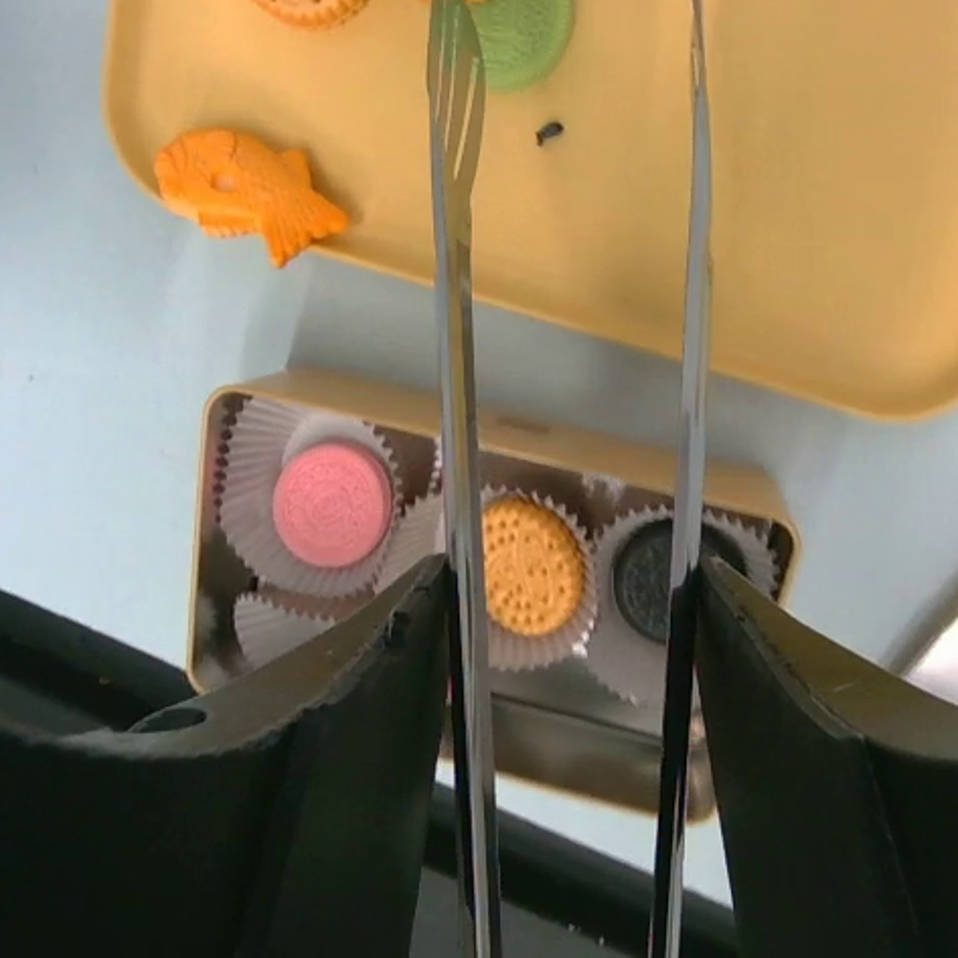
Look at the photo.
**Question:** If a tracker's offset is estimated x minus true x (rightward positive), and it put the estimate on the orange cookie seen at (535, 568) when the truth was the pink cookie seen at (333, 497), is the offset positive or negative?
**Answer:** positive

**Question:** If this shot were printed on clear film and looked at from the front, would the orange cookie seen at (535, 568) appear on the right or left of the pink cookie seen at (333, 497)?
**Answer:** right

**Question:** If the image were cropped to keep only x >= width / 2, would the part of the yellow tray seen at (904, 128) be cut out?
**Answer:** no

